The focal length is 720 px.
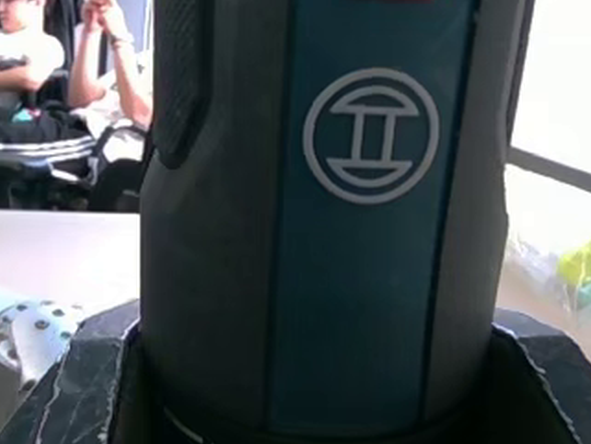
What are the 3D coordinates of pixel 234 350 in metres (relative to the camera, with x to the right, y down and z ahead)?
(-0.006, 0.012, 0.068)

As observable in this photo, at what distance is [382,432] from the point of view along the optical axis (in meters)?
0.071

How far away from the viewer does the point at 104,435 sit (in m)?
0.062

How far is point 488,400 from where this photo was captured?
0.266 ft

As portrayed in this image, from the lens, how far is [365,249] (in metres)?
0.065

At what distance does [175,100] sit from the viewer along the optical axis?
6.5 centimetres

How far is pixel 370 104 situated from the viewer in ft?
0.201

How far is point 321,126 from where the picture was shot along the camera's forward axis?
0.062m

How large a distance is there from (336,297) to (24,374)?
0.227 meters

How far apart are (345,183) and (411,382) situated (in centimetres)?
2.1

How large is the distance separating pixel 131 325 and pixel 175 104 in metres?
0.029

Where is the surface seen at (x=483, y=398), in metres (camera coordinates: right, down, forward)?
(0.021, 0.020, 0.080)

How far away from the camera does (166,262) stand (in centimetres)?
7.0

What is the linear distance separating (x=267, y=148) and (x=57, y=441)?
3.2 cm

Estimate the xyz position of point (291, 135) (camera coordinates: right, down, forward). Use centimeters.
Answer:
(0.0, -0.7, 6.2)

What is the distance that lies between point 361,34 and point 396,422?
3.7cm

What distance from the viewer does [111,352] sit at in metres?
0.075
